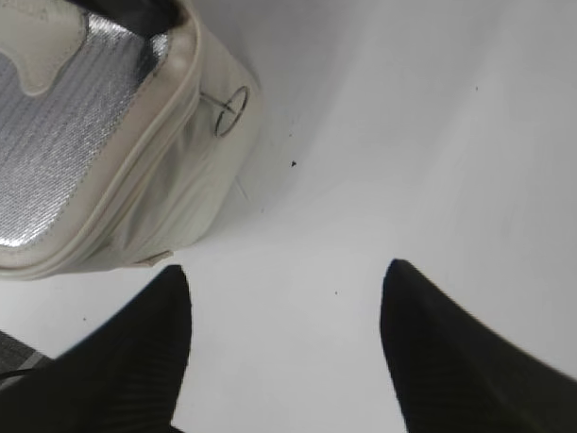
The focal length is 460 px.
In camera coordinates, point (x=359, y=141) has a depth of 29.8 cm.
In camera coordinates, point (x=257, y=202) has a depth of 30.7 cm.
In camera coordinates, point (x=379, y=154) has a depth of 29.6 cm.
In camera coordinates, point (x=106, y=349) has a depth of 8.1 cm.
In camera coordinates, point (x=291, y=118) has a depth of 30.4 cm.
In camera coordinates, point (x=401, y=382) has a depth of 10.6 cm.
